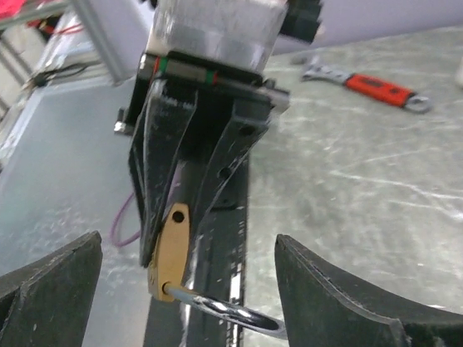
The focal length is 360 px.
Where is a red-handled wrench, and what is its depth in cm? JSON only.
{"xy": [371, 86], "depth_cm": 57.8}
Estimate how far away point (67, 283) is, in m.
0.113
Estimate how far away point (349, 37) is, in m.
0.687
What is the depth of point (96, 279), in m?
0.141
